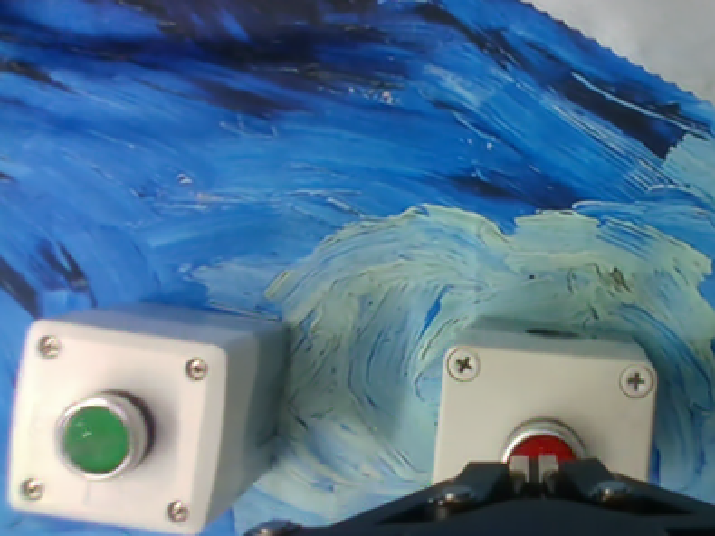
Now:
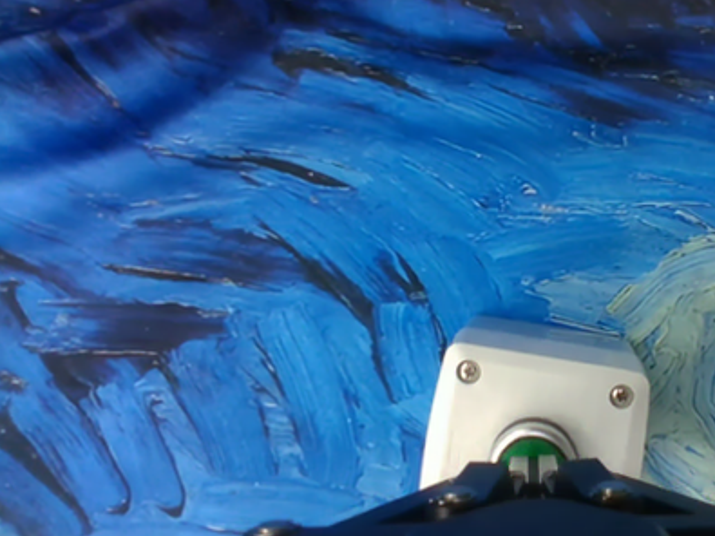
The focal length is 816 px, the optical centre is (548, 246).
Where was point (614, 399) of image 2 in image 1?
[191, 371]
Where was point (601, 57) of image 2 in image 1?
[247, 51]
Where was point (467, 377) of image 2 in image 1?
[50, 352]
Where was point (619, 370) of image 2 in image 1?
[197, 345]
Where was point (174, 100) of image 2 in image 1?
out of view
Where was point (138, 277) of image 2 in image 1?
out of view
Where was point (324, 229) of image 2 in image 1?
out of view
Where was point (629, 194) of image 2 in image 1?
[282, 183]
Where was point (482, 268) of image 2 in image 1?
[141, 256]
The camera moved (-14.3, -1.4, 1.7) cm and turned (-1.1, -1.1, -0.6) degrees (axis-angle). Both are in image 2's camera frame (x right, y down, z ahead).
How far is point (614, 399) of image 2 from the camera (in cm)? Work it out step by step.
Match in image 1: (191, 371)
Lens distortion: small
With the camera's turn undone = (191, 371) rotated by (1.1, 1.1, 0.6) degrees = (209, 350)
Disparity in x = 209 - 614 = -405 px
Pixels from centre = 209 - 548 = -339 px
Depth = (focal length * move right - pixels from centre * move ahead) / disparity = (816 * (-14.3) - (-339) * 1.7) / (-405) = (-11668.8 - (-576.3)) / (-405) = -11092.5 / (-405) = 27.4 cm
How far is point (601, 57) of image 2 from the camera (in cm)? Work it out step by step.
Match in image 1: (247, 51)
Lens distortion: small
With the camera's turn undone = (247, 51) rotated by (1.1, 1.1, 0.6) degrees = (265, 33)
Disparity in x = 265 - 601 = -336 px
Pixels from centre = 265 - 548 = -283 px
Depth = (focal length * move right - pixels from centre * move ahead) / disparity = (816 * (-14.3) - (-283) * 1.7) / (-336) = (-11668.8 - (-481.1)) / (-336) = -11187.7 / (-336) = 33.3 cm
